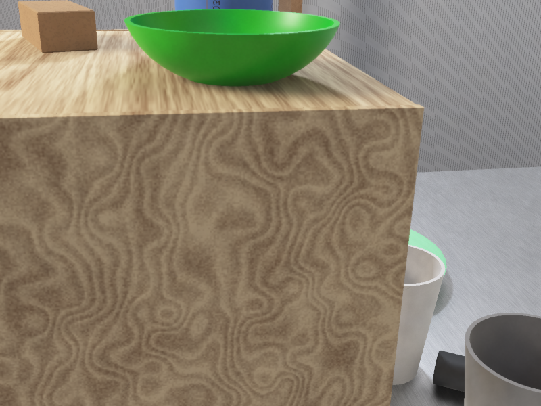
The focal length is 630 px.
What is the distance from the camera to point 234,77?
1.003 ft

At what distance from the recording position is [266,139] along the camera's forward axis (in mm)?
277

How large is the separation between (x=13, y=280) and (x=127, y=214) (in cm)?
5.9

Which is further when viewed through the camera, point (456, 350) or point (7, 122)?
point (456, 350)

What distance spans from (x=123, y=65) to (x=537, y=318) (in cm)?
33.3

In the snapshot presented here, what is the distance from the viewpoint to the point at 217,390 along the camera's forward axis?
324 mm

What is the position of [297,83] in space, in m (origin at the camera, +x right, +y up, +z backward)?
(0.014, 0.062, -0.330)

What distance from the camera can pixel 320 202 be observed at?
29.4 cm

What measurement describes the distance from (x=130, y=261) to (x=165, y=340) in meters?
0.046

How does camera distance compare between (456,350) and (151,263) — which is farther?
(456,350)

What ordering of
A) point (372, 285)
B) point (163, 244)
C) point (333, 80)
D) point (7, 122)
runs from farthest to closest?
point (333, 80) > point (372, 285) > point (163, 244) > point (7, 122)

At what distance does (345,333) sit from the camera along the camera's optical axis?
12.78 inches

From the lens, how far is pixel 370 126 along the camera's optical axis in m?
0.284

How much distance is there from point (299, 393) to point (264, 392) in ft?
0.062

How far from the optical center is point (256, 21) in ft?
1.249

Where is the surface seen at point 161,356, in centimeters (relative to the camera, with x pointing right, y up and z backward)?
(-5.3, -7.6, -31.0)

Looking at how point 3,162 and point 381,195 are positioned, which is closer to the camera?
point 3,162

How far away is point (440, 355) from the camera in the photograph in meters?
0.544

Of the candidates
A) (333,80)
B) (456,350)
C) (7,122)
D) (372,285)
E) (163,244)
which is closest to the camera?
(7,122)

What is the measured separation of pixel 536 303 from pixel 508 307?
0.035m

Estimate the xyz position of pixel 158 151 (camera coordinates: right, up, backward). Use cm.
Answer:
(-4.8, 2.2, -27.1)

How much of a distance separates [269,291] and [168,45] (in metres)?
0.126

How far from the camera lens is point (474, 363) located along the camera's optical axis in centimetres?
40.7
